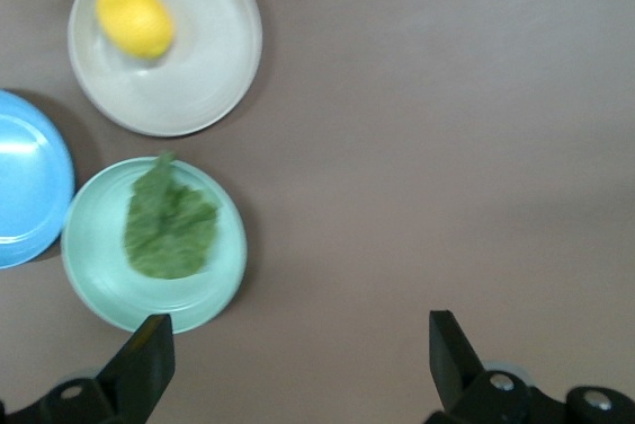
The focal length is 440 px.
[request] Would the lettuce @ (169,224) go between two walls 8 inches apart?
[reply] Yes.
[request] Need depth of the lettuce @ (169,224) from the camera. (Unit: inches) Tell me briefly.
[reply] From the viewpoint of this photo, the lettuce @ (169,224) is 18.3 inches away.
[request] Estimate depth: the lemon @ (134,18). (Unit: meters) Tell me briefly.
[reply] The estimated depth of the lemon @ (134,18) from the camera is 0.403 meters.
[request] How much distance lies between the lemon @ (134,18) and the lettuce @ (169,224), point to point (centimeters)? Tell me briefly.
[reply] Straight-line distance, the lemon @ (134,18) to the lettuce @ (169,224): 21.0 centimeters.
